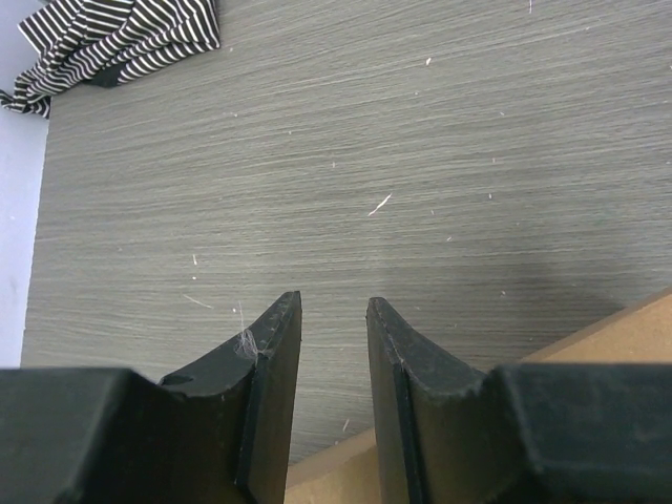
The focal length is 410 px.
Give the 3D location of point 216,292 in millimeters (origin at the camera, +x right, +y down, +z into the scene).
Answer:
(-110, 35, 377)

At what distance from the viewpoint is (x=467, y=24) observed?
321 mm

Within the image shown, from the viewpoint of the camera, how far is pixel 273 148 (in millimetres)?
374

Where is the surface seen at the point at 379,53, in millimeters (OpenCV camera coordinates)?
(36, -170, 347)

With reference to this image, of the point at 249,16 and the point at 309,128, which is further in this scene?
the point at 249,16

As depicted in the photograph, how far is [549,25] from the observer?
11.73 inches

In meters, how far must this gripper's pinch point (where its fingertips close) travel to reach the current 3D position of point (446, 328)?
0.174

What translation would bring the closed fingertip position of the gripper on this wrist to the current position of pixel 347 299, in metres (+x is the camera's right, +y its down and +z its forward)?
(0.010, 0.020, 0.180)

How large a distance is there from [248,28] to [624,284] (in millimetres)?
391

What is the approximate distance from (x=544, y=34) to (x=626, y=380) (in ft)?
1.117

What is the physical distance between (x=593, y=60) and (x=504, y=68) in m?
0.058

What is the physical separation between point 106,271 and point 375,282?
0.970 ft

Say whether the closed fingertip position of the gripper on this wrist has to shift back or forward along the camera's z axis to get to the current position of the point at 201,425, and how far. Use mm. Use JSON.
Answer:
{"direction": "back", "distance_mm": 100}

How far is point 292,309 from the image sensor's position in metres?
0.128

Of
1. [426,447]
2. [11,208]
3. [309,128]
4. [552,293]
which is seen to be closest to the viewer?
[426,447]

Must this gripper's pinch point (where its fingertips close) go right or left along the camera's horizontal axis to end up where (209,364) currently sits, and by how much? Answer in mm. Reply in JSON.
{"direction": "left", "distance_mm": 24}

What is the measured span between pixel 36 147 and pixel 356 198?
0.466 meters

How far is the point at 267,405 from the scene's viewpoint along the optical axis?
0.077m

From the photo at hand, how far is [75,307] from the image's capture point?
1.458ft

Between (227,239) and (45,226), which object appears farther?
(45,226)

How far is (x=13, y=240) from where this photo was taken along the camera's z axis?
19.91 inches

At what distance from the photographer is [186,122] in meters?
0.418

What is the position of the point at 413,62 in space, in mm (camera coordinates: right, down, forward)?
(62, -156, 334)

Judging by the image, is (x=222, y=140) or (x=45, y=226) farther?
(x=45, y=226)

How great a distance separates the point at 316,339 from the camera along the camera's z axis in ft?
1.098

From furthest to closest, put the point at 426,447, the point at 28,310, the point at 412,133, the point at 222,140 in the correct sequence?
the point at 28,310 → the point at 222,140 → the point at 412,133 → the point at 426,447

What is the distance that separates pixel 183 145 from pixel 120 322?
0.192 meters
